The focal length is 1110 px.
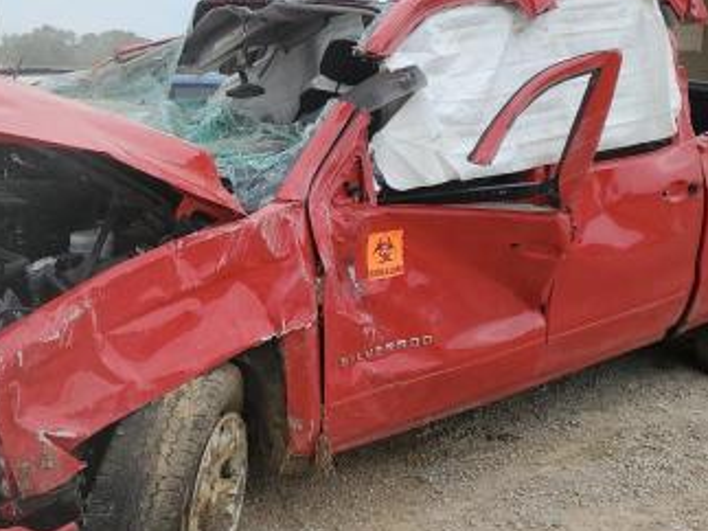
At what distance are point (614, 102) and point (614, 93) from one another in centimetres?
7

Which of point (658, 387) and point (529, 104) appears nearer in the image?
point (529, 104)

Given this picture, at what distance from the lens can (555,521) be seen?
386 centimetres

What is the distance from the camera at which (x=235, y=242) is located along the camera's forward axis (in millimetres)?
3086

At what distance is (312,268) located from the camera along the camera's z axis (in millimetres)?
3286

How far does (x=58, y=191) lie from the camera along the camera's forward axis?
12.6 feet

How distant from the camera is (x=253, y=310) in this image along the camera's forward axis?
3.11 m

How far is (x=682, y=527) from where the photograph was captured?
12.6ft

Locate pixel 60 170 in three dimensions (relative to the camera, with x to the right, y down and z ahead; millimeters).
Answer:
(-1014, -331, 3781)

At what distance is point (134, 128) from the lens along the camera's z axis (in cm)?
309

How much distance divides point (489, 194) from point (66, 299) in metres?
1.65

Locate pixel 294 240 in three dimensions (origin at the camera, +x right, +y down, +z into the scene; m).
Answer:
(-0.17, -0.07, 3.24)

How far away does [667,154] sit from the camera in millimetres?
4640

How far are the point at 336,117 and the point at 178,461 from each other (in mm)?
1196

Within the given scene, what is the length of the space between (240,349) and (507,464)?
165 centimetres

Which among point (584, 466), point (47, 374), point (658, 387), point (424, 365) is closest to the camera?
point (47, 374)

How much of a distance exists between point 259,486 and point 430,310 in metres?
0.91

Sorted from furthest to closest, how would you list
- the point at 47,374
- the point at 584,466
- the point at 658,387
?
the point at 658,387, the point at 584,466, the point at 47,374

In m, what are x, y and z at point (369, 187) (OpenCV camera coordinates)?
(0.04, -0.24, 3.48)

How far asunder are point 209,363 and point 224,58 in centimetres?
188

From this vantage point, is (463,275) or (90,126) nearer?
(90,126)

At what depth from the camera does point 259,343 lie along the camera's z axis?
3130 millimetres

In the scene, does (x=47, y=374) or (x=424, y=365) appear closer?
(x=47, y=374)
